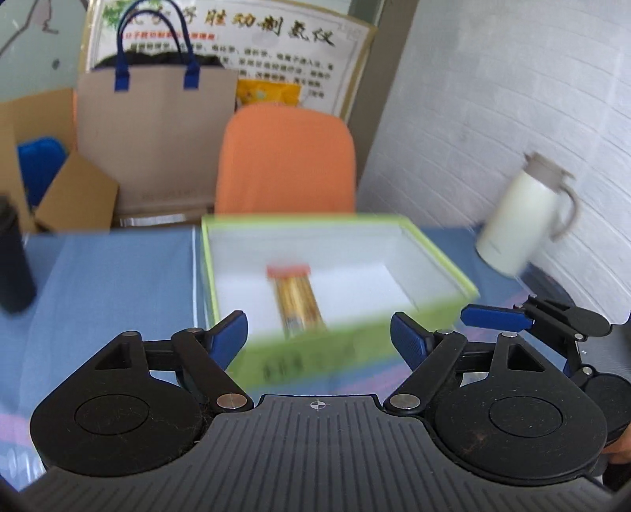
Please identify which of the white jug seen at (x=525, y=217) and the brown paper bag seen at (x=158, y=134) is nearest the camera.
The white jug.
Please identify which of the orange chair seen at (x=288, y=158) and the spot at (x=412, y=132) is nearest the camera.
The orange chair seen at (x=288, y=158).
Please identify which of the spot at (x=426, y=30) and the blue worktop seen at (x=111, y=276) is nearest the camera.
The blue worktop seen at (x=111, y=276).
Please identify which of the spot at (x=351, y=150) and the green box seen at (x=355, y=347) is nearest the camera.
The green box seen at (x=355, y=347).
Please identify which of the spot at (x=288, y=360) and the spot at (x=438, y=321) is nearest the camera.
The spot at (x=288, y=360).
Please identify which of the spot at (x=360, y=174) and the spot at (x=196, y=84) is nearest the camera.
The spot at (x=196, y=84).
